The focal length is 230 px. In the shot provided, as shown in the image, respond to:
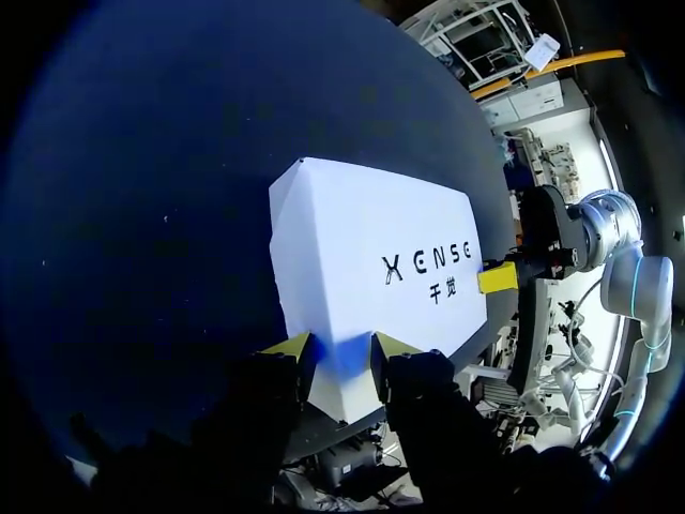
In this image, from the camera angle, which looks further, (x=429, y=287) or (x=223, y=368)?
(x=429, y=287)

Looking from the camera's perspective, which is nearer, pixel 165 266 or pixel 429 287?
pixel 165 266

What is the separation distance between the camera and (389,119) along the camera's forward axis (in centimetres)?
21.2

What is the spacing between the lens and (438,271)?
144 millimetres

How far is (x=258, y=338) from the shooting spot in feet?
0.386

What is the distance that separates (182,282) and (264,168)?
85mm

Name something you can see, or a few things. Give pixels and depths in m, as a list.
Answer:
- box (363, 246): 0.108 m

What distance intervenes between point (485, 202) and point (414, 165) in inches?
8.99

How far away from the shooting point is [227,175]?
0.382 ft

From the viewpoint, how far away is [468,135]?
0.371 metres

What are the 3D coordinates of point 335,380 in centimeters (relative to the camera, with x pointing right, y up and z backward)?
(-0.4, -6.1, -9.4)

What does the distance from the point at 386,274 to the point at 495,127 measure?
4766mm

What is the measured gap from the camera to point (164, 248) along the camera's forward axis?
0.092 m

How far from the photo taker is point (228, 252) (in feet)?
0.374

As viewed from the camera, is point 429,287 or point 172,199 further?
point 429,287

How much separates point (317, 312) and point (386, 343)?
3.4 cm

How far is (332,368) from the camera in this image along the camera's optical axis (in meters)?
0.094

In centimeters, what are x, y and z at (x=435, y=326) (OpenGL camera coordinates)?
(6.1, -5.0, -13.8)
